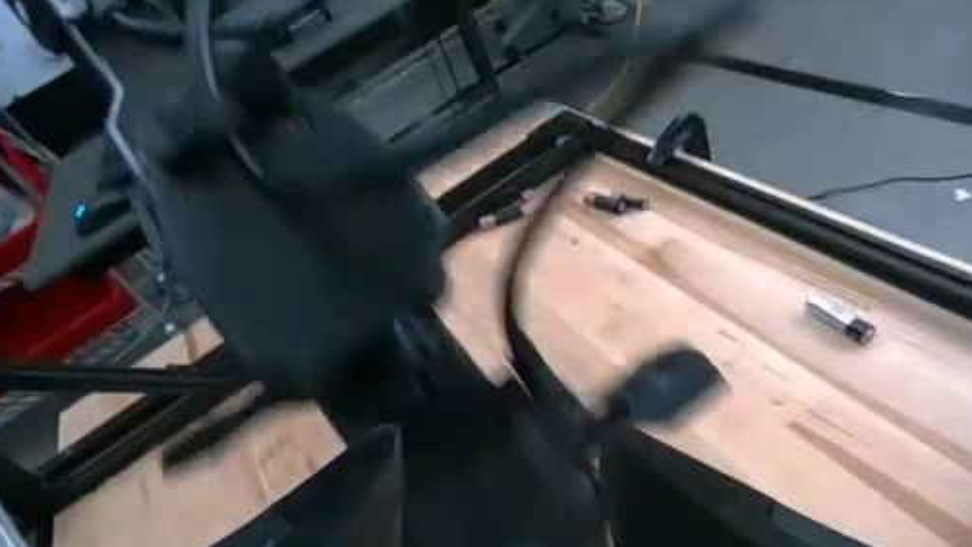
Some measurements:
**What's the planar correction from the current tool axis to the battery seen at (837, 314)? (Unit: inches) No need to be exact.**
right 10 / down 3

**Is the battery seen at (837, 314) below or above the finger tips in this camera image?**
above

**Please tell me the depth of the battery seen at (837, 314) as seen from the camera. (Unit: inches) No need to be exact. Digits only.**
18

